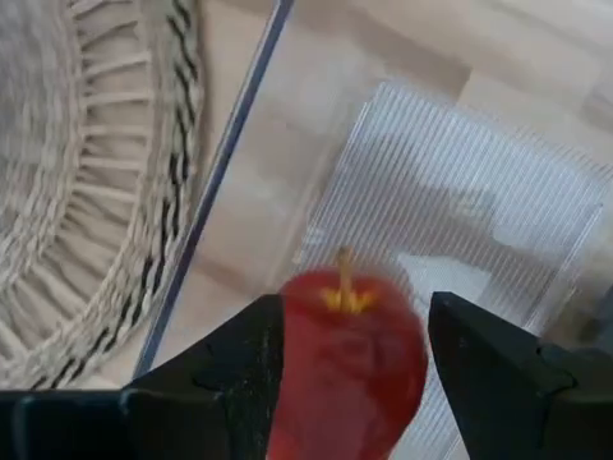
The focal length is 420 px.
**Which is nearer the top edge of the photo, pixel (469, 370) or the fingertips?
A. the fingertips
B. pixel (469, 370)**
A.

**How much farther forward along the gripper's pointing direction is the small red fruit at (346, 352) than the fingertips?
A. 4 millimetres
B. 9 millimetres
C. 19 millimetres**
C.

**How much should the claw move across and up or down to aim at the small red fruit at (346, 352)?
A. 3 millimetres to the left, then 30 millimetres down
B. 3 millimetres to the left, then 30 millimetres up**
A.

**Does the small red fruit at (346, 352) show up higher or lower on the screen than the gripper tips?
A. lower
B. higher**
A.

